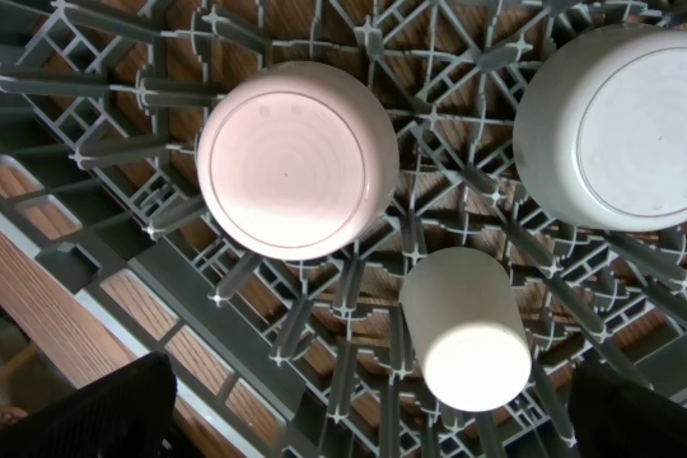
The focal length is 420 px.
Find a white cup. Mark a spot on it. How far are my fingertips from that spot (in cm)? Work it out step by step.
Where the fingertips would meet: pixel (369, 376), depth ≈ 9.5 cm
White cup: pixel (462, 313), depth ≈ 21.7 cm
Ahead = object depth - fingertip depth = 21.7 - 9.5 = 12.2 cm
Right of the fingertips ≈ 4.8 cm
Down from the fingertips ≈ 1.0 cm
Total distance = sqrt(ahead^2 + right^2 + down^2) = sqrt(12.2^2 + 4.8^2 + 1.0^2) = 13.1 cm
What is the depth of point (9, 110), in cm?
27.3
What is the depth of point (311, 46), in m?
0.263
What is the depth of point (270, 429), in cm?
33.0
